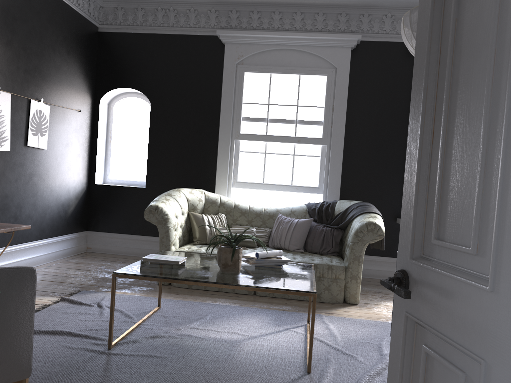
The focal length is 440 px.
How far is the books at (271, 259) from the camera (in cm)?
382.3
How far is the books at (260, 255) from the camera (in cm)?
382.3
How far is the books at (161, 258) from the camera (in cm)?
357.9
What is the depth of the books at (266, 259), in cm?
382.6
